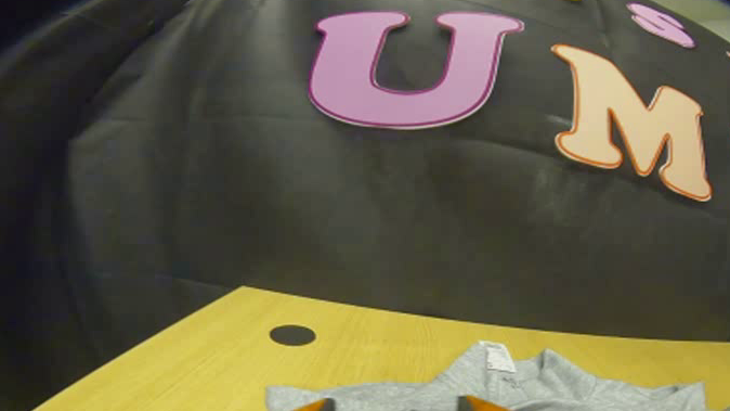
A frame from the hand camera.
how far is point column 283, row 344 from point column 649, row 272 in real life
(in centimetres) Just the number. 59.1
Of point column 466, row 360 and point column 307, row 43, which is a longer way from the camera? point column 307, row 43
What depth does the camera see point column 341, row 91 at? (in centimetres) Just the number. 48.2
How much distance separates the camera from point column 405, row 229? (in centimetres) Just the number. 48.5
